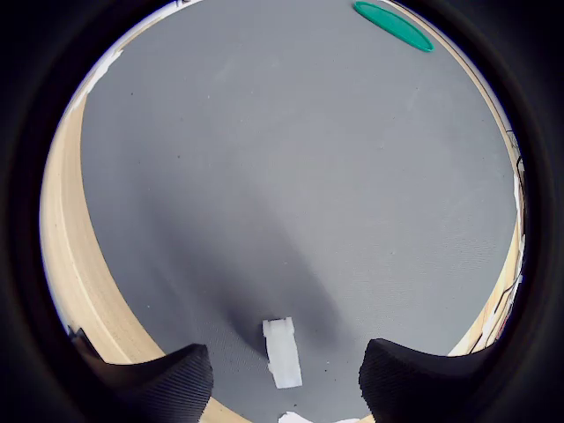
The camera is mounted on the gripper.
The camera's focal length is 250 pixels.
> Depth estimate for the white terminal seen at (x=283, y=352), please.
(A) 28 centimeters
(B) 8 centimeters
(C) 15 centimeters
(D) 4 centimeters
(B) 8 centimeters
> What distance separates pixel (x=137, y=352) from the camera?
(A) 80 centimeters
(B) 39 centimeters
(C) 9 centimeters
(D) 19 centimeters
(C) 9 centimeters
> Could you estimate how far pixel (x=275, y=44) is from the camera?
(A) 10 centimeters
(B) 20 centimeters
(A) 10 centimeters
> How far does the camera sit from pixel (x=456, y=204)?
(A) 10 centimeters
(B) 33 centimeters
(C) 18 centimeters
(A) 10 centimeters
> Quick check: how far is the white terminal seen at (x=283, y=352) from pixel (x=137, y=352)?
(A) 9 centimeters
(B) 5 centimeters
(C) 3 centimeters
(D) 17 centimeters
(A) 9 centimeters
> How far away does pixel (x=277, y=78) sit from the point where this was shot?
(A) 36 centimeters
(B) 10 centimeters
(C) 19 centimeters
(B) 10 centimeters
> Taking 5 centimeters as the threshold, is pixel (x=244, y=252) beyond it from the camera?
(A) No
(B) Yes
(B) Yes
